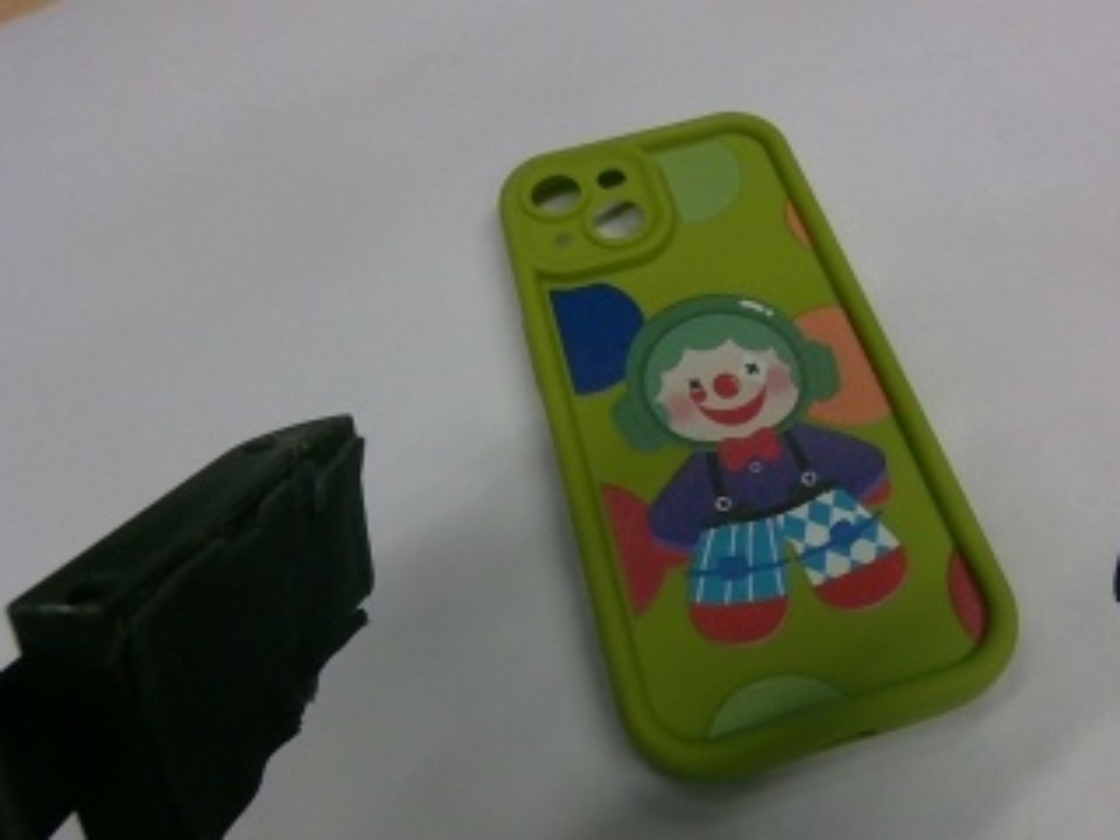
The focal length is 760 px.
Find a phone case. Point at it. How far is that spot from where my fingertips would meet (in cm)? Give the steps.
Where the fingertips would meet: pixel (736, 471), depth ≈ 11.4 cm
Phone case: pixel (803, 600), depth ≈ 14.2 cm
Forward = object depth − fingertip depth = 14.2 − 11.4 = 2.8 cm
Right of the fingertips ≈ 1.5 cm
Down from the fingertips ≈ 2.6 cm
Distance = √(forward² + right² + down²) = √(2.8² + 1.5² + 2.6²) = 4.1 cm
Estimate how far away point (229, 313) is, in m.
0.193
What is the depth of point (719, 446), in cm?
15.7
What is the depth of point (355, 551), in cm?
8.6
